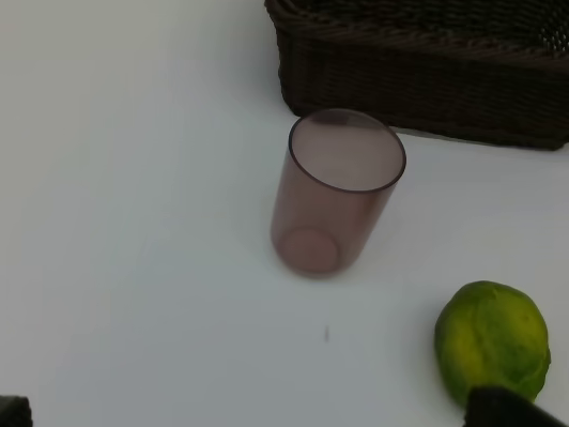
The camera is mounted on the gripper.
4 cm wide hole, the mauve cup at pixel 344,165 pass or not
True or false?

False.

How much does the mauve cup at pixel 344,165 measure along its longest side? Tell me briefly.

I'd put the mauve cup at pixel 344,165 at 10.6 cm.

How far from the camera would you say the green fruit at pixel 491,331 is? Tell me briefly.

Around 36.2 cm.

